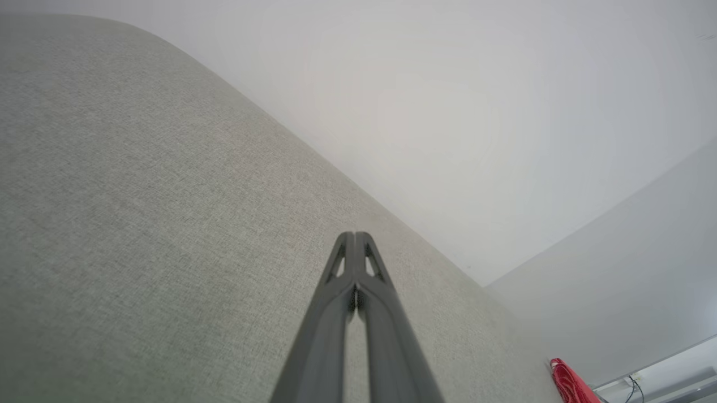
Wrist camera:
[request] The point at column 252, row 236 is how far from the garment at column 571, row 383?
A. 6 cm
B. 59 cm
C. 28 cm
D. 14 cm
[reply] B. 59 cm
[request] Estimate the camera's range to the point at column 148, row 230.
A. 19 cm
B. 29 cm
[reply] A. 19 cm
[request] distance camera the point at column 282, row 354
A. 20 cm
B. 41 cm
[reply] A. 20 cm
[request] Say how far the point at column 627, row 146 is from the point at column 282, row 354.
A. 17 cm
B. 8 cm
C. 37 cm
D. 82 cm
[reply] D. 82 cm
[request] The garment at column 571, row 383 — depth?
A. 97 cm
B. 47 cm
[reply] B. 47 cm
